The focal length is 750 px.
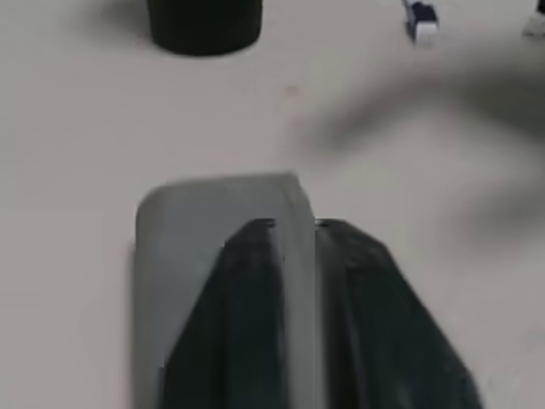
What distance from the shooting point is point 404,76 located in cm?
36.5

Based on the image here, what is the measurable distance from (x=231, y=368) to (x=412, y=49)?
13.03 inches

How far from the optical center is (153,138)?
0.320m

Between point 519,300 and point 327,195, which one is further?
point 327,195

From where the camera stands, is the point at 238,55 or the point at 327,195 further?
the point at 238,55

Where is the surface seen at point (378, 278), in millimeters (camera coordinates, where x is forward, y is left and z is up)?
(98, -14, -9)

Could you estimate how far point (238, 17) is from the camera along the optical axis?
376 millimetres

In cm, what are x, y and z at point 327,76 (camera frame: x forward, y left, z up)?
(36.6, -2.7, 6.4)

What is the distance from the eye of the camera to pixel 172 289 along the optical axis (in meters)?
0.207

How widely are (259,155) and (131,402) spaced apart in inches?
5.19

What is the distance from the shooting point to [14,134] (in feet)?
1.060

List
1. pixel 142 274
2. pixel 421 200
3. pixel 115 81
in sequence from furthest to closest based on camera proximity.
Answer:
pixel 115 81
pixel 421 200
pixel 142 274

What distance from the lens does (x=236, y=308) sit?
91 mm

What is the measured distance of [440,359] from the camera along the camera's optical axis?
0.085 m

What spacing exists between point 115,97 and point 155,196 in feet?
0.408

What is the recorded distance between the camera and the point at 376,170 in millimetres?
299

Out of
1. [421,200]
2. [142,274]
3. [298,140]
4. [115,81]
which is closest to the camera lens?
[142,274]

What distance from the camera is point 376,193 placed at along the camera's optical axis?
11.32 inches

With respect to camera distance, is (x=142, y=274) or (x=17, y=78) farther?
(x=17, y=78)

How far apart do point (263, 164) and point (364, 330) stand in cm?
21.8

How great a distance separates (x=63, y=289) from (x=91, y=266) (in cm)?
1.3

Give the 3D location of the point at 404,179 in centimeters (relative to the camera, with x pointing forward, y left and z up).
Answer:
(29.4, -5.2, 1.0)

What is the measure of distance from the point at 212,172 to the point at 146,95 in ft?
0.247
